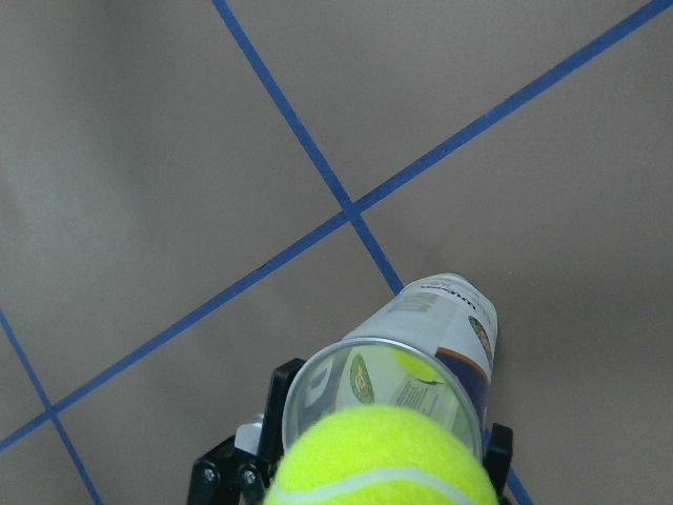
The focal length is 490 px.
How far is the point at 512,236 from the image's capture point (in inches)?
13.92

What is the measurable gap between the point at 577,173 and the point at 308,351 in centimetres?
25.0

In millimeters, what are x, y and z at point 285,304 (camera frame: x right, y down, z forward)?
(-44, 46, 418)

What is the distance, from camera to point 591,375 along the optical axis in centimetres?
34.6

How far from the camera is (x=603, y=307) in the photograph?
0.34 m

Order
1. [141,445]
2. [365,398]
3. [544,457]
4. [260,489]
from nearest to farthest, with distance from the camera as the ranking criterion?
1. [365,398]
2. [260,489]
3. [544,457]
4. [141,445]

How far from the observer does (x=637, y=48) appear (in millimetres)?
317

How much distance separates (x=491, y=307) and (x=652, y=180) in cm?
13.5

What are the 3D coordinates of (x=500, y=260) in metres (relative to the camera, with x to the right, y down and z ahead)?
(0.120, 0.007, 0.358)

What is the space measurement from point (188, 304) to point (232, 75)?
20.8 cm

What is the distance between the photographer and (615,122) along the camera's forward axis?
1.067ft

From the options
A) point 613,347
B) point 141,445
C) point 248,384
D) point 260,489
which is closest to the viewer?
point 260,489

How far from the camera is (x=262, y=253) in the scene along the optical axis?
0.42 m

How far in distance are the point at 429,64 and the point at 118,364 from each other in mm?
401

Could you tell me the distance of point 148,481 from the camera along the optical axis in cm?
48.7

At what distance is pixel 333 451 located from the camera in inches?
4.70

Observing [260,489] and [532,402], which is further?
[532,402]

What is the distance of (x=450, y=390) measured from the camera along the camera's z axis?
0.570 ft

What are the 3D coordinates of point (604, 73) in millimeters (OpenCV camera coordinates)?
(180, -119, 325)

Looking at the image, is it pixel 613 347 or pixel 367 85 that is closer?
pixel 613 347

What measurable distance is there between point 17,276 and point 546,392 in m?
0.53

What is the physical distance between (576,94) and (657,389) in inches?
8.30
